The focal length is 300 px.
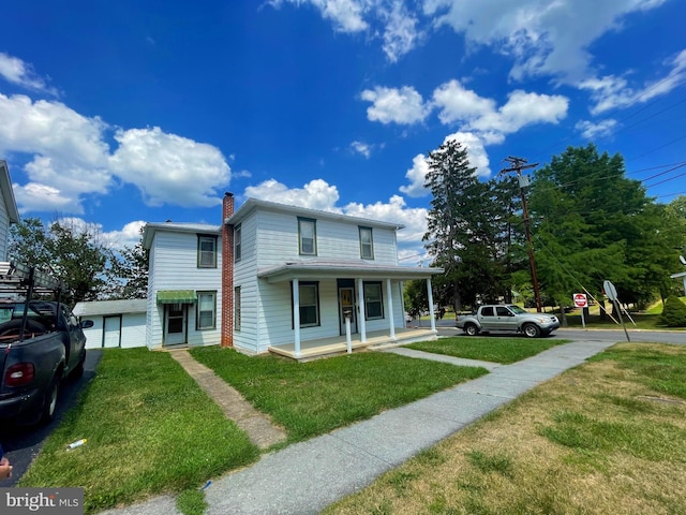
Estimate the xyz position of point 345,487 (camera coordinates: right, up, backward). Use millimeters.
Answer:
(25, -2180, -2879)

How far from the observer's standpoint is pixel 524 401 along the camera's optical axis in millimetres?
5031

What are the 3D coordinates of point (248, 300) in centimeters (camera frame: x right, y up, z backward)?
(-352, -161, -1127)

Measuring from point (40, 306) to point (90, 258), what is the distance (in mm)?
23040

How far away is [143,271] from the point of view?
88.7 feet

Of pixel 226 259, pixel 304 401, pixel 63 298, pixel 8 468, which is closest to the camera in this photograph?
pixel 8 468

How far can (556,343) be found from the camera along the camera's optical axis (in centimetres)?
1130

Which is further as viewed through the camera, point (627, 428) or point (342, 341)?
point (342, 341)

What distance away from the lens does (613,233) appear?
21.8 metres

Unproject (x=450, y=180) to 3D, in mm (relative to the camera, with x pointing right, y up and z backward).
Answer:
(10358, 7369, -29188)

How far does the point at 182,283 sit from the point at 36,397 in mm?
9506

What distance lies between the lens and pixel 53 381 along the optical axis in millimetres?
4637

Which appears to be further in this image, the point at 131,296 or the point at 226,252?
the point at 131,296

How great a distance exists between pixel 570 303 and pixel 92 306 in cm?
2777

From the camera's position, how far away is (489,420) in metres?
4.34

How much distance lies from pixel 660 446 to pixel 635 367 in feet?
16.2

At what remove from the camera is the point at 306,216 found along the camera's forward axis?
488 inches

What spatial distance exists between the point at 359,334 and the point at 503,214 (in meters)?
23.2

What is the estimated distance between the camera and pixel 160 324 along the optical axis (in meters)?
12.9

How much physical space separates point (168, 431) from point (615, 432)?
5.79 m

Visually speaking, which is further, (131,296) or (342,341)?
(131,296)

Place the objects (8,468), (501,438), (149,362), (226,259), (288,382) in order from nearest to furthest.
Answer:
(8,468) → (501,438) → (288,382) → (149,362) → (226,259)

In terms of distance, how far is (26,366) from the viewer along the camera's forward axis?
3.91 meters
